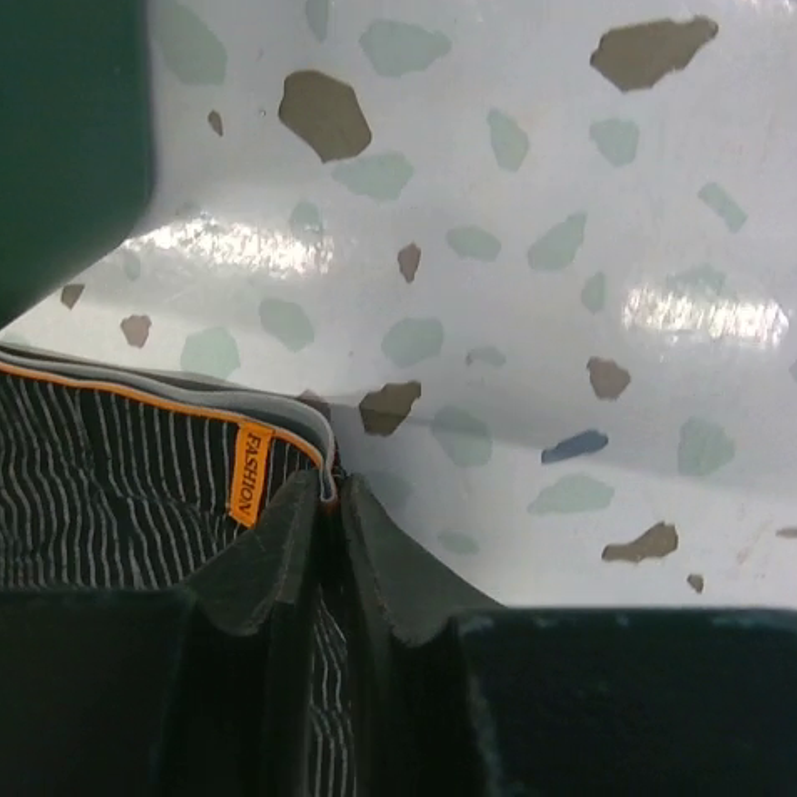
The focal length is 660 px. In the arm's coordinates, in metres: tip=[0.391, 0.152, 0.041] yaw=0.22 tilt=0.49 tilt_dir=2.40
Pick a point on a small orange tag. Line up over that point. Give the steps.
Small orange tag: at (256, 438)
Spot straight below the gripper: (359, 427)
Offset right in the image: about -0.025 m
Offset up in the image: about -0.002 m
Image right, in the arm's axes = (cos(yaw), sin(yaw)) = (cos(0.22), sin(0.22)) = (0.976, 0.218)
Image up, in the arm's axes = (-sin(yaw), cos(yaw)) = (-0.218, 0.976)
Move = offset right * image right + offset up * image up = -0.025 * (0.976, 0.218) + (-0.002) * (-0.218, 0.976) = (-0.024, -0.007) m
Goal = tip + move = (0.391, 0.152) + (-0.024, -0.007) = (0.367, 0.145) m
Distance to move = sqrt((-0.024)^2 + (-0.007)^2) = 0.025 m
Already lined up (within 0.02 m)? 0.025 >= 0.02, so no
